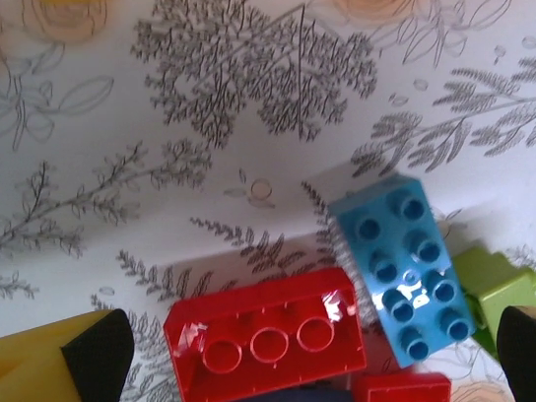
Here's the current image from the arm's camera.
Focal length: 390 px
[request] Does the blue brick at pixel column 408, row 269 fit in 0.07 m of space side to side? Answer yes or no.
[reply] yes
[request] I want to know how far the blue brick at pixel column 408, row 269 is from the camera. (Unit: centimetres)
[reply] 13.6
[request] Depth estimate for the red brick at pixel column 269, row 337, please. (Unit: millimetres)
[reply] 131
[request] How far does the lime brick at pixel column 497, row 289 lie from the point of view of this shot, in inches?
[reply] 5.0
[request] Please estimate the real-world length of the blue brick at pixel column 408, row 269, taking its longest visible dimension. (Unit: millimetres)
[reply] 66
